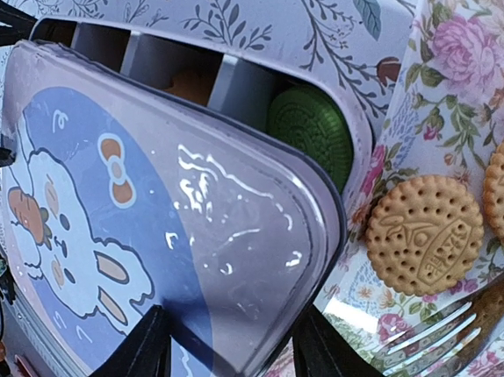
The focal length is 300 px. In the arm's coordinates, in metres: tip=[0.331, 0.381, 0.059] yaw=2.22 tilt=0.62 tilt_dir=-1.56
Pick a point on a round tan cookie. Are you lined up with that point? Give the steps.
Round tan cookie: at (424, 234)
Spot straight below the gripper: (231, 317)
Offset right in the picture ≈ 0.062 m
Offset up in the picture ≈ 0.025 m
Picture right, in the arm's axes = (cos(yaw), sin(yaw)) = (cos(2.22), sin(2.22)) = (-0.605, 0.797)
Picture up, in the arm's axes = (-sin(yaw), cos(yaw)) = (-0.797, -0.605)
Move = offset right * picture right + offset up * picture up = 0.062 * (-0.605, 0.797) + 0.025 * (-0.797, -0.605) = (-0.057, 0.034) m
New position = tip + move = (0.331, 0.381) + (-0.057, 0.034) = (0.274, 0.415) m
Distance to move = sqrt((-0.057)^2 + 0.034^2) = 0.066 m
Lined up (within 0.02 m)? 0.066 >= 0.02, so no
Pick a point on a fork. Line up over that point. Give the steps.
Fork: at (456, 324)
Spot straight below the gripper: (231, 317)
Offset right in the picture ≈ 0.081 m
Offset up in the picture ≈ -0.010 m
Picture right, in the arm's axes = (cos(yaw), sin(yaw)) = (cos(2.22), sin(2.22)) = (-0.605, 0.797)
Picture up, in the arm's axes = (-sin(yaw), cos(yaw)) = (-0.797, -0.605)
Move = offset right * picture right + offset up * picture up = 0.081 * (-0.605, 0.797) + (-0.010) * (-0.797, -0.605) = (-0.041, 0.071) m
New position = tip + move = (0.331, 0.381) + (-0.041, 0.071) = (0.290, 0.452) m
Distance to move = sqrt((-0.041)^2 + 0.071^2) = 0.082 m
Lined up before moving (within 0.02 m)? 0.082 >= 0.02, so no
